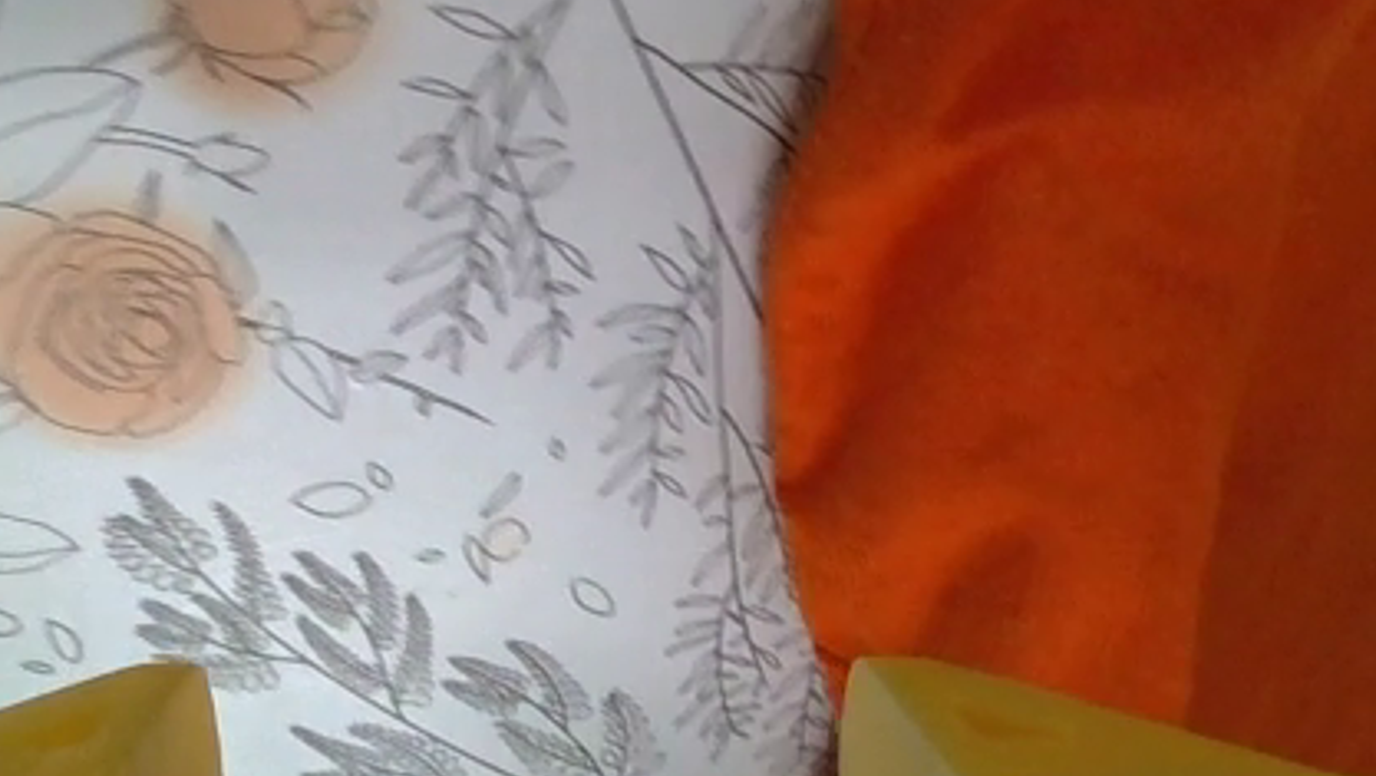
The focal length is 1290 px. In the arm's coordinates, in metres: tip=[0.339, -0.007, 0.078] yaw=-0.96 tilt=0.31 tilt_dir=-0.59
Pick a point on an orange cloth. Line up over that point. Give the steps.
Orange cloth: pixel (1163, 262)
Where the gripper would land: (371, 364)
Error right in the picture ≈ 0.092 m
Error up in the picture ≈ 0.009 m
Picture right, in the arm's axes = (cos(yaw), sin(yaw)) = (cos(-0.96), sin(-0.96)) = (0.574, -0.819)
Picture up, in the arm's axes = (-sin(yaw), cos(yaw)) = (0.819, 0.574)
Move = error right × picture right + error up × picture up = 0.092 × (0.574, -0.819) + 0.009 × (0.819, 0.574) = (0.060, -0.070) m
Goal = tip + move = (0.339, -0.007) + (0.060, -0.070) = (0.399, -0.077) m
Distance to move = √(0.060² + (-0.070)²) = 0.092 m
Lined up already (within 0.02 m)? 0.092 ≥ 0.02, so no
